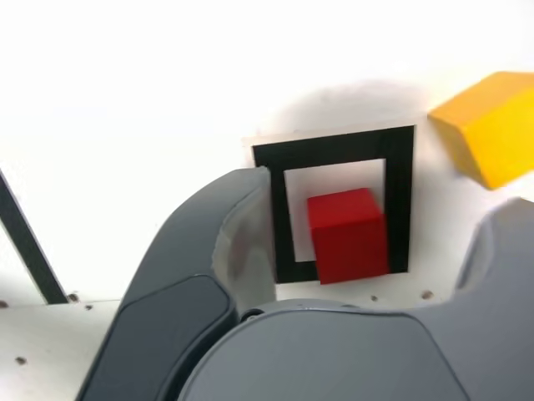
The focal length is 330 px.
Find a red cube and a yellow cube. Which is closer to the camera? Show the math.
Red cube: pixel (349, 234), depth ≈ 17.7 cm
Yellow cube: pixel (496, 126), depth ≈ 14.8 cm
Compare the depths: 14.8 < 17.7
Closer to the camera: yellow cube
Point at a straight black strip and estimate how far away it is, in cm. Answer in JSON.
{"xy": [29, 247], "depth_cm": 24.1}
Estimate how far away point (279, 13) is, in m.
0.168
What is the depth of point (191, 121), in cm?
19.5
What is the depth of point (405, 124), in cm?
18.8
